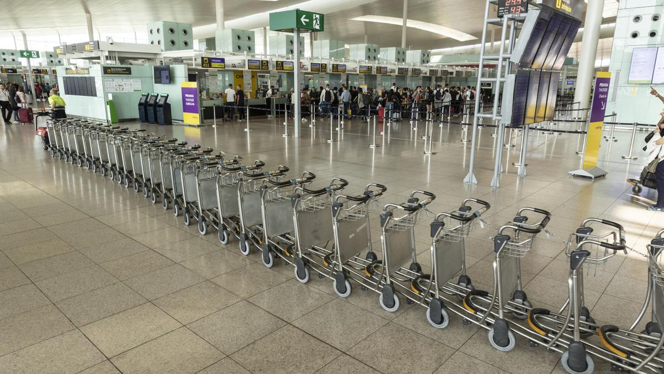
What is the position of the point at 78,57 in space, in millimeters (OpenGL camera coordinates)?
(-11611, 5913, -19656)

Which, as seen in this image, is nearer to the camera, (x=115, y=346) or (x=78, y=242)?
(x=115, y=346)

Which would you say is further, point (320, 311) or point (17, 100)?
point (17, 100)

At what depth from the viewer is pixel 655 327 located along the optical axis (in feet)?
10.2

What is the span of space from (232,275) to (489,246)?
3038mm

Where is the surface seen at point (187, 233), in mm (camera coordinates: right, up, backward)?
(-1874, -602, -5551)

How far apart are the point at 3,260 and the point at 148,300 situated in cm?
213

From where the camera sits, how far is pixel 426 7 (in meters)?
33.3

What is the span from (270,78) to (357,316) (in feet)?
76.2

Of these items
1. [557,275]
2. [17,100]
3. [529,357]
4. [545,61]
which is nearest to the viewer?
[529,357]

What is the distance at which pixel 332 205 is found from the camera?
3.82 meters

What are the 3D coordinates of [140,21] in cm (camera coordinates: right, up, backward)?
(-1700, 1467, -3800)

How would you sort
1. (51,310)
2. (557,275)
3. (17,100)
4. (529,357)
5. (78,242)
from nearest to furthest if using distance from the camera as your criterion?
(529,357) < (51,310) < (557,275) < (78,242) < (17,100)

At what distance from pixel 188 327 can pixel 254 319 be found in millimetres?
510

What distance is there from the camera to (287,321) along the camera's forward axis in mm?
3479

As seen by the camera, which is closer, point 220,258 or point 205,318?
point 205,318

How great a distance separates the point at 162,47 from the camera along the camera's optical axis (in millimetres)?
18891

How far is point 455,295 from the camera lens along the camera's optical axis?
3809 millimetres

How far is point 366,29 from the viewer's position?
43906 millimetres

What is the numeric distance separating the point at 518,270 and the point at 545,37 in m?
5.31

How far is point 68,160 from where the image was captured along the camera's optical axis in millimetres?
10281

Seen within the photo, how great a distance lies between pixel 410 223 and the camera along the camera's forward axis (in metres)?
3.77

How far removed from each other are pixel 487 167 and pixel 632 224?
4.18 m
